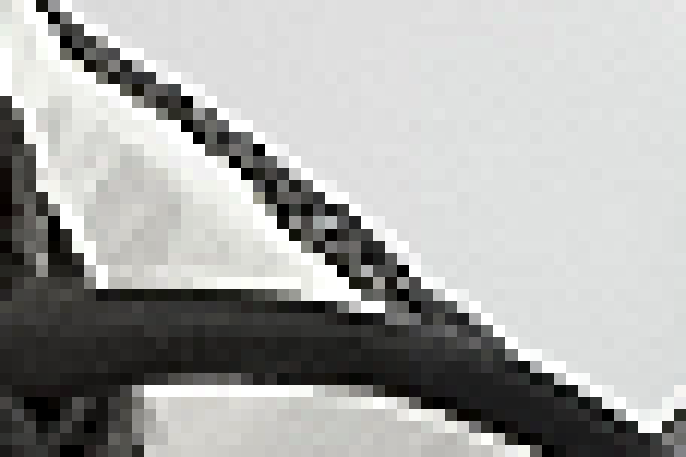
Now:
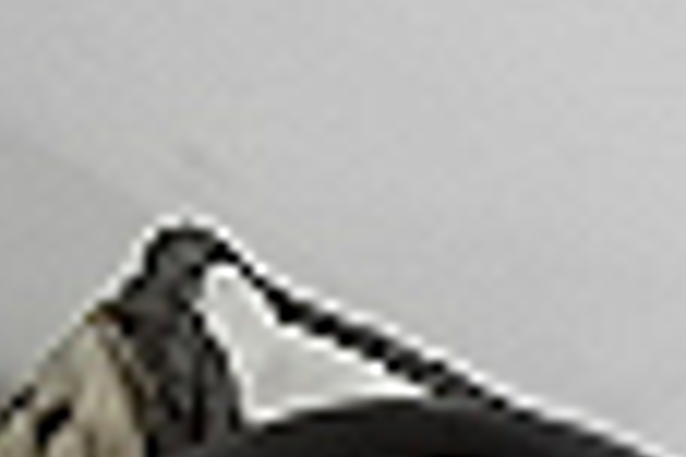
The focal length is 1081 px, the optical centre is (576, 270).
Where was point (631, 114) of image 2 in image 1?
out of view
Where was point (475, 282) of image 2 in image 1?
out of view
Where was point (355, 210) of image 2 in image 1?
out of view
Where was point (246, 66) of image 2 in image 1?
out of view
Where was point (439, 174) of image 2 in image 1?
out of view
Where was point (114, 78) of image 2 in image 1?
out of view
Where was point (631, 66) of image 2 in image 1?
out of view
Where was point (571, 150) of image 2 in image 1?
out of view
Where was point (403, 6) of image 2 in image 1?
out of view
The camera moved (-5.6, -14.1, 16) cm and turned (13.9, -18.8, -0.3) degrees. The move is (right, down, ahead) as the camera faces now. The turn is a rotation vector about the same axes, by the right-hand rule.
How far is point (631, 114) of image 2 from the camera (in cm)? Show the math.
Match in image 1: out of view, so can't triangulate
Estimated depth ≈ 43.3 cm
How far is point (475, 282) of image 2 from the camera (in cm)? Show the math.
Match in image 1: out of view, so can't triangulate
Estimated depth ≈ 43.7 cm
